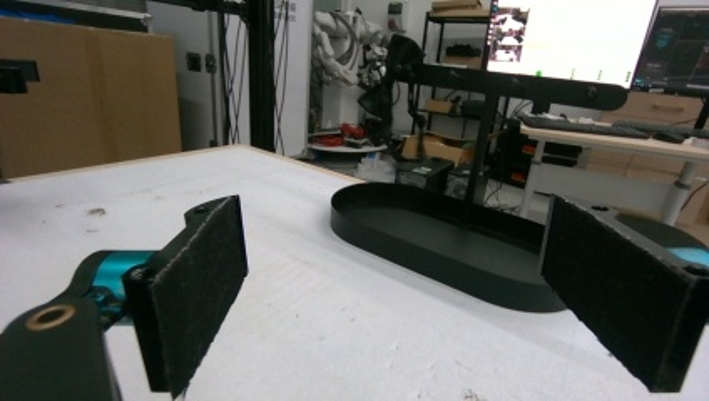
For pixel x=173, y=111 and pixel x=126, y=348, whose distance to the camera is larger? pixel x=173, y=111
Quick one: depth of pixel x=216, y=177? 59.1 cm
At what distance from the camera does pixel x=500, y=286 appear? 31.7 cm
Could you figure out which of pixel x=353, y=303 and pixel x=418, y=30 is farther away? pixel x=418, y=30
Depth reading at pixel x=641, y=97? 200.7 cm
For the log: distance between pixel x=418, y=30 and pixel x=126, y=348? 334.9 cm
